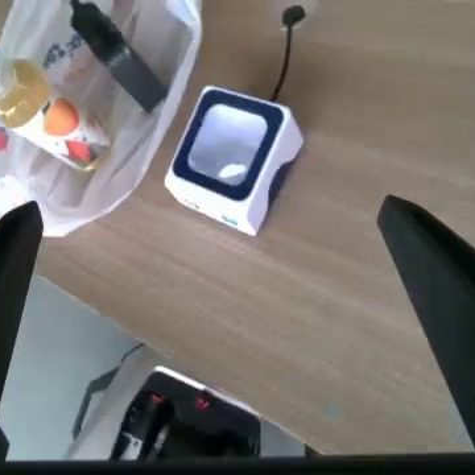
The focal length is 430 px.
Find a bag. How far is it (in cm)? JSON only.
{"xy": [3, 173], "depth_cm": 48.0}
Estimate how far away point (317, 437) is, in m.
0.36
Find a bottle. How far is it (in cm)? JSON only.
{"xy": [34, 111], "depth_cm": 43.0}
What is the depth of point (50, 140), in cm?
46.6
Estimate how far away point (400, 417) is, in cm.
34.7
